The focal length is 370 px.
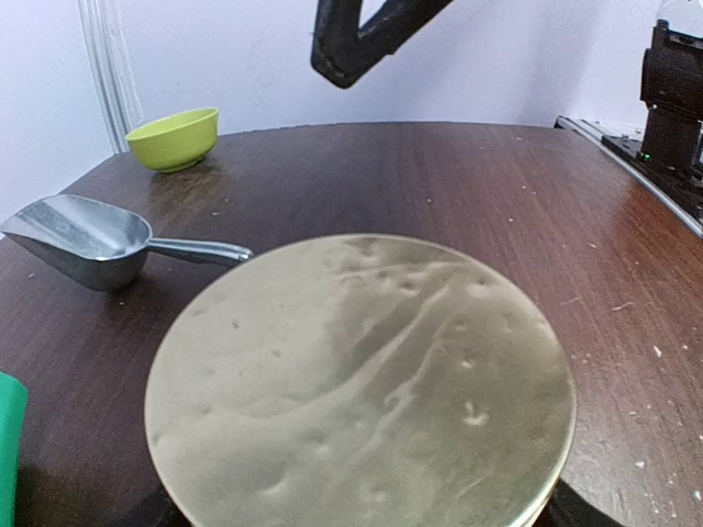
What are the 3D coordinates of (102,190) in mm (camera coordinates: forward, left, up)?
(354, 303, 99)

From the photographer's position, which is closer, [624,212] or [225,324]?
[225,324]

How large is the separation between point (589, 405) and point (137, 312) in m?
0.223

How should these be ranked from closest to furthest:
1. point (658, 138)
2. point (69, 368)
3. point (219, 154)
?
point (69, 368), point (658, 138), point (219, 154)

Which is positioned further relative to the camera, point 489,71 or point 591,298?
point 489,71

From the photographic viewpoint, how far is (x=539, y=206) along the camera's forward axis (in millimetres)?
246

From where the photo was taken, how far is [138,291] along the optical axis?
0.196 meters

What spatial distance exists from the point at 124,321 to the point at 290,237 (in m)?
0.113

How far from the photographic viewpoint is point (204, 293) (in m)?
0.080

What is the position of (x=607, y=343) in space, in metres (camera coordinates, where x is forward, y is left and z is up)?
(0.142, -0.113, -0.031)

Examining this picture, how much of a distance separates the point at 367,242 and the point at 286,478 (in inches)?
2.40

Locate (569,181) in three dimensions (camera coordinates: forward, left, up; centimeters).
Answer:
(28.3, -18.4, 8.2)

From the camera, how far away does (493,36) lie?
0.418 meters

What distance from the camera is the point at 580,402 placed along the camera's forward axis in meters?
0.120

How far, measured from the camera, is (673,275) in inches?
6.87

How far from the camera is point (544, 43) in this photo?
412 millimetres

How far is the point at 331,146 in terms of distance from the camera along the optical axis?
0.378 m

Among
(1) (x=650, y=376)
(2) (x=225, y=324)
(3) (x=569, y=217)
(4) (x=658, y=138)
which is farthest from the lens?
(4) (x=658, y=138)

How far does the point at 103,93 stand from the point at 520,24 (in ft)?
2.170

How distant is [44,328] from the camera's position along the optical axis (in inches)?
6.70

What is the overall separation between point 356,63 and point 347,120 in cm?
46.2

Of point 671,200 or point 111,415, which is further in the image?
point 671,200

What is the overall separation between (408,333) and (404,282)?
1.5 cm
